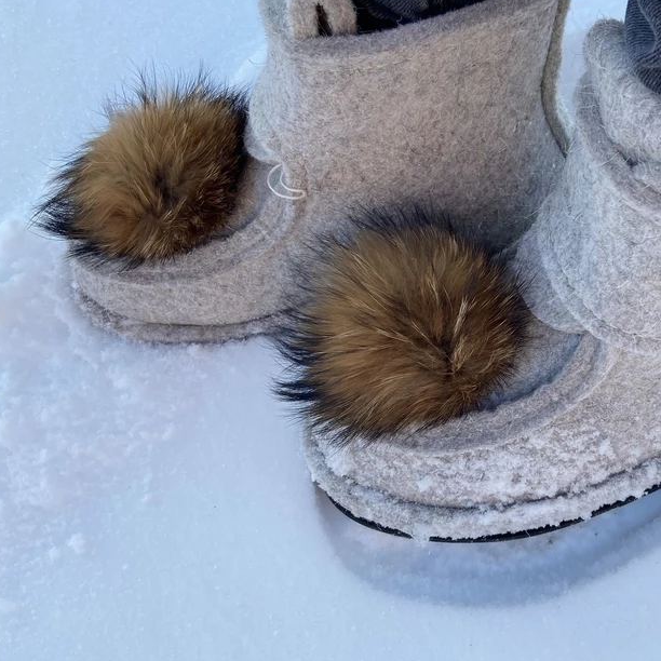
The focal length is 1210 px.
**Question:** What is the range offset of the point at (x=194, y=5) behind the boot sole at (x=612, y=507) (centimeters)?
**Answer:** 21.0

**Question:** Could you figure out which of the brown fur pompom at (x=401, y=329) and the point at (x=69, y=214) is farther away?
**Answer:** point at (x=69, y=214)

**Question:** What's the as-the-crow-flies distance from the boot sole at (x=612, y=507) to the brown fur pompom at (x=401, y=329) (centimeters)?
**Answer:** 14.0

**Question:** Measure the point at (x=194, y=5) to the point at (x=171, y=387), straight line. Measure in centimeters.
**Answer:** 28.5

**Question:** What's the range from the camera to the point at (x=138, y=570) (centimeters)?
**Answer:** 57.7

